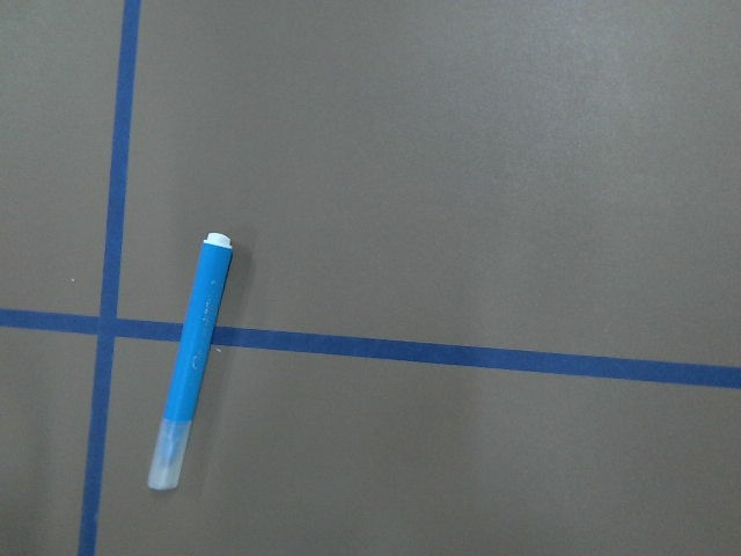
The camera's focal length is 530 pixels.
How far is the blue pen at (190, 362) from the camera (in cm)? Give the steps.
Real size ~ 13.4 cm
Opposite edges: (161, 489), (220, 234)
Size in pixels = sqrt((220 - 161)**2 + (489 - 234)**2) = 262 px
Depth = focal length * real size / size in pixels = 530 * 13.4 / 262 = 27.1 cm
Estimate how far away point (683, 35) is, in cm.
26.2
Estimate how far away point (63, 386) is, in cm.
29.3
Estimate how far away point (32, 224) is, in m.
0.301
